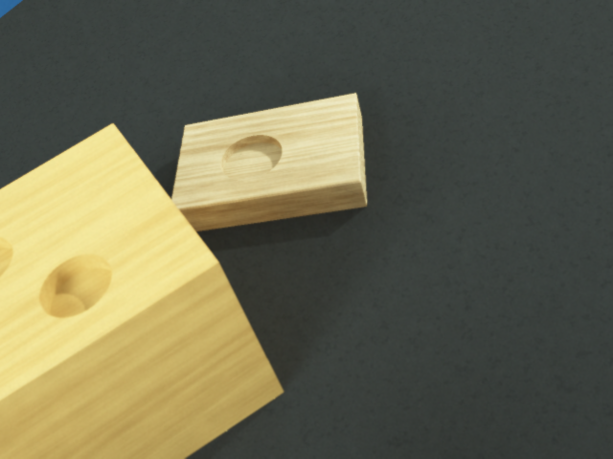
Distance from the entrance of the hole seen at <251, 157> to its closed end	0.4 cm
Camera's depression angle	47 degrees
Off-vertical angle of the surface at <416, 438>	90 degrees
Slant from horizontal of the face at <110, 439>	90 degrees
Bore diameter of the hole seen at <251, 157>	2.4 cm
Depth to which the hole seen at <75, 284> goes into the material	0.6 cm
